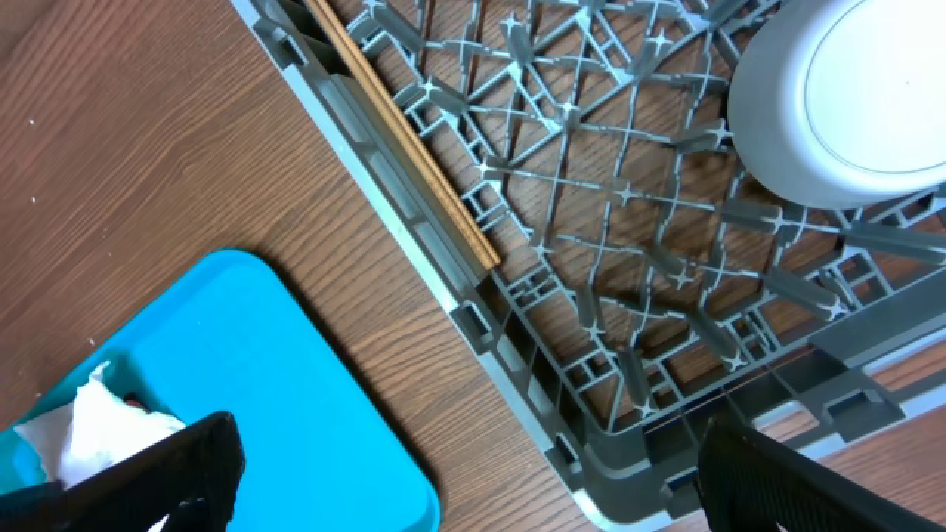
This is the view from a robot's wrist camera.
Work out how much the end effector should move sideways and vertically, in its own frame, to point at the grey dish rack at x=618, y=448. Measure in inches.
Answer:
Right 4.0 in / down 7.1 in
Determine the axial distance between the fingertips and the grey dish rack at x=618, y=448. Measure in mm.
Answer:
174 mm
